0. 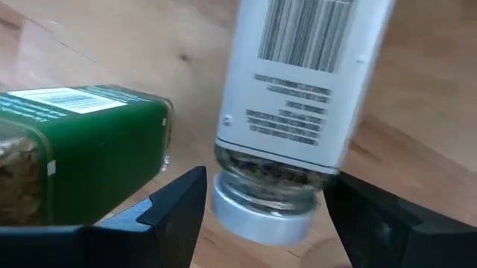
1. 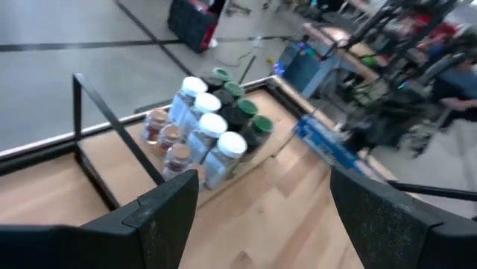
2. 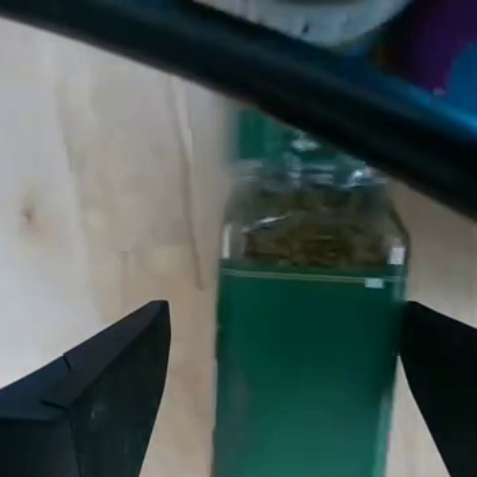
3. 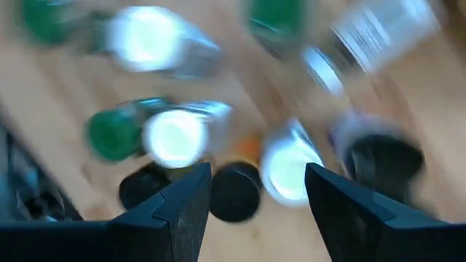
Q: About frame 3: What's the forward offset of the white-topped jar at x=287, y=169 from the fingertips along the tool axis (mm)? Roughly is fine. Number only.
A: 50
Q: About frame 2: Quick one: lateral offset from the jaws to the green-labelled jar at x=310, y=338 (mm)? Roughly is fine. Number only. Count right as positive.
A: +5
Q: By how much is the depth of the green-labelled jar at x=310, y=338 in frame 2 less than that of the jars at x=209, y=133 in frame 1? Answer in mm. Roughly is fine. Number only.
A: 296
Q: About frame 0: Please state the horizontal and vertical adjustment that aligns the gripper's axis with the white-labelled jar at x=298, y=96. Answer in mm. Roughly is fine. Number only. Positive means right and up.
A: +7, +40
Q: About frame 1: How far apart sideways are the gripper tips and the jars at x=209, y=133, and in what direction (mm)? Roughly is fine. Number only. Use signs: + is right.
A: -60
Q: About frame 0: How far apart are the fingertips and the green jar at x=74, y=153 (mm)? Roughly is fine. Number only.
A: 73
